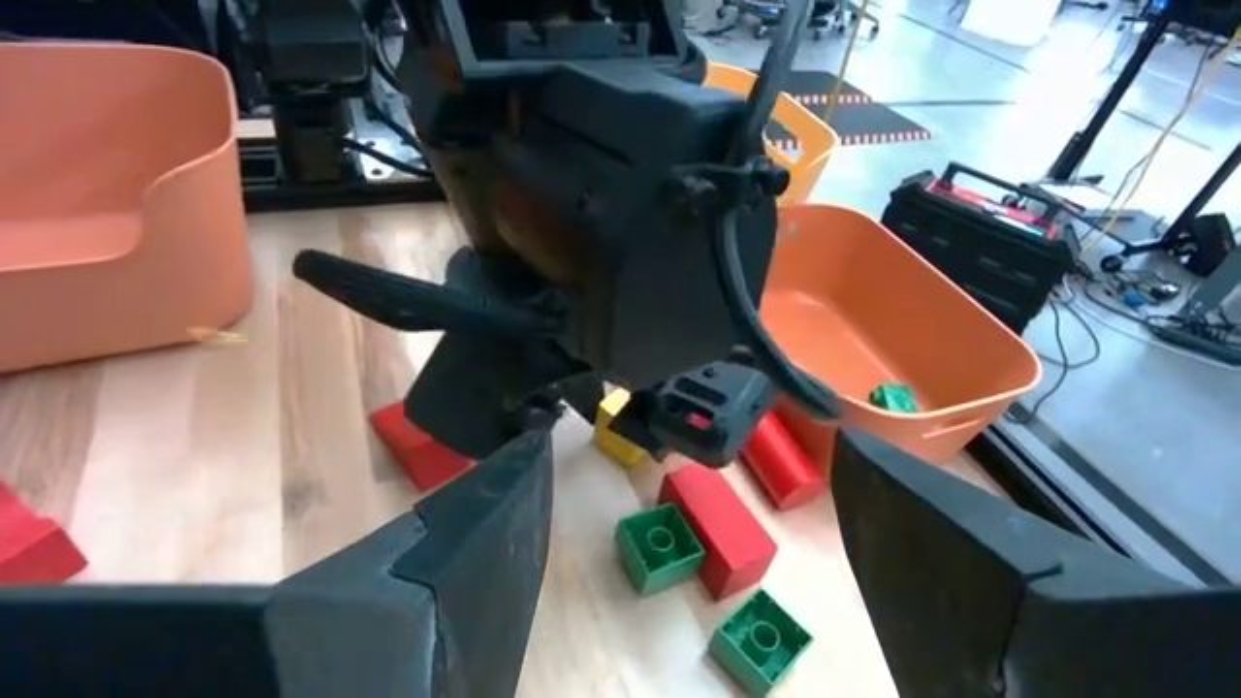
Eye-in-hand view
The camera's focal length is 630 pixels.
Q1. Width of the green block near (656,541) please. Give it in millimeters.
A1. Approximately 37 mm.

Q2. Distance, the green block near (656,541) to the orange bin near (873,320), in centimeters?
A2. Approximately 25.9 cm.

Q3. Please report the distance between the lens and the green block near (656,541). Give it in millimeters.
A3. Approximately 312 mm.

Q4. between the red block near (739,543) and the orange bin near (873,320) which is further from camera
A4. The orange bin.

